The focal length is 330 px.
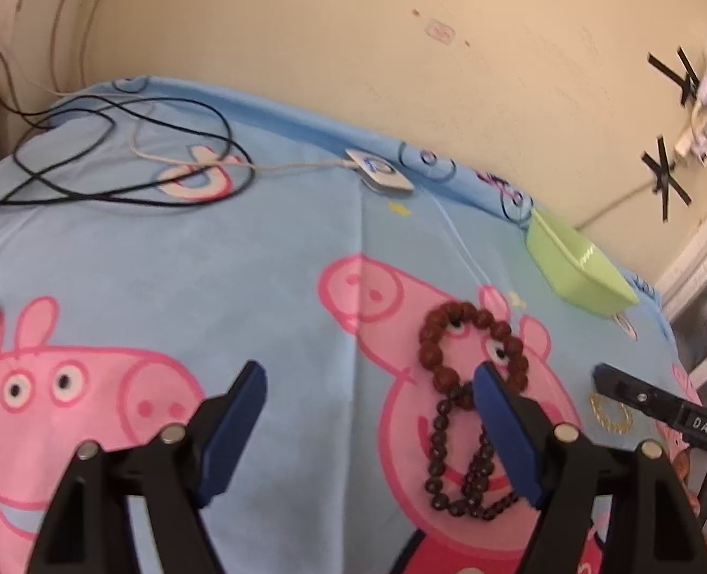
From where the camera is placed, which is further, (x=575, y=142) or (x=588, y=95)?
(x=575, y=142)

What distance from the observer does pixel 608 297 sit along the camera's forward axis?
333 mm

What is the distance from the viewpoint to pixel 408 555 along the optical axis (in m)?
0.112

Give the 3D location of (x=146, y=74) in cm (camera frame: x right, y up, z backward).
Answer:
(-31.0, 31.2, -33.8)

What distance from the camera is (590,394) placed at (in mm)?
237

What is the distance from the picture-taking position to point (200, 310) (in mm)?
168

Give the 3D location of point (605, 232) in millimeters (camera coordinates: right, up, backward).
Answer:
(486, 108, -496)

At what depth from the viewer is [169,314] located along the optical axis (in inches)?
6.23

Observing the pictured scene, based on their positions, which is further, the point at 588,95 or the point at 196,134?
the point at 588,95

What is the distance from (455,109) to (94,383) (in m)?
0.478

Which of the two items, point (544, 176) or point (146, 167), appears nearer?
point (146, 167)

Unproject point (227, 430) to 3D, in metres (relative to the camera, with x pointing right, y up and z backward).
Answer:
(-0.033, -0.037, -0.076)

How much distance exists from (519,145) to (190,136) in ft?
1.462

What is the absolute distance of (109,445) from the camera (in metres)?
0.100

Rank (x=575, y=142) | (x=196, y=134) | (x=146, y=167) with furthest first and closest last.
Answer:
(x=575, y=142) → (x=196, y=134) → (x=146, y=167)

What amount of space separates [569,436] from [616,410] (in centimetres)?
28.0

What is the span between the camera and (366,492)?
0.427ft

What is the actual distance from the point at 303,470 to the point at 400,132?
1.386 feet

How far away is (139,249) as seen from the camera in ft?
0.591

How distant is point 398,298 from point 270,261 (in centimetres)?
9.5

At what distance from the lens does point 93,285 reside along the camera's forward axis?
147 mm

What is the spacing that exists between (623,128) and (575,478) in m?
0.593

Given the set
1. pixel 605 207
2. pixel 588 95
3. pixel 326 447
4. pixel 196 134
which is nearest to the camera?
pixel 326 447
